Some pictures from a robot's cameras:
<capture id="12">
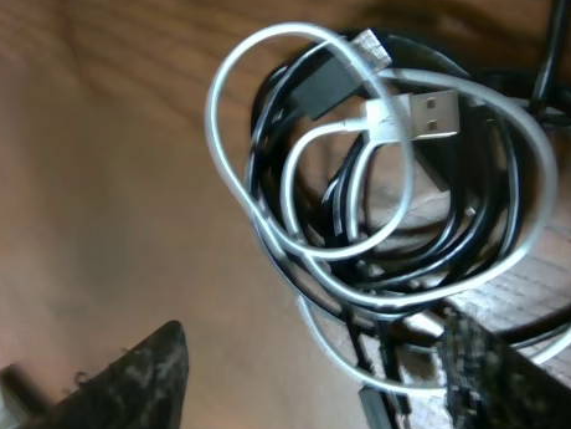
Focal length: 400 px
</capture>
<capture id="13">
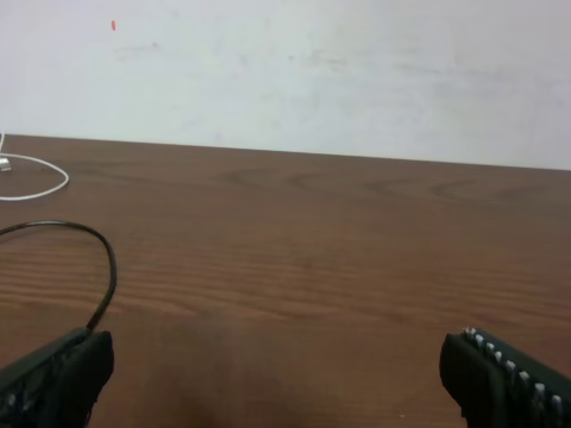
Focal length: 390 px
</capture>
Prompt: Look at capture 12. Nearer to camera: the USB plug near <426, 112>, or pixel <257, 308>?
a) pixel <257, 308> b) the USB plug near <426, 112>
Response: b

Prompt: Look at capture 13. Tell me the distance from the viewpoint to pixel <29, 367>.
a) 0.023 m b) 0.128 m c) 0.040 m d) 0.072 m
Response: d

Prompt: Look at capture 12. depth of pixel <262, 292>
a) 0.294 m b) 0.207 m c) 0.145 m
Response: b

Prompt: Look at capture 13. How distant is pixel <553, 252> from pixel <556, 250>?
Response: 0.008 m

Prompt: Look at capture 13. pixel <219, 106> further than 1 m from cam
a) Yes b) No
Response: b

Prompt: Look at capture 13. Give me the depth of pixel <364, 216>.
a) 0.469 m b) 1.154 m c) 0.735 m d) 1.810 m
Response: a

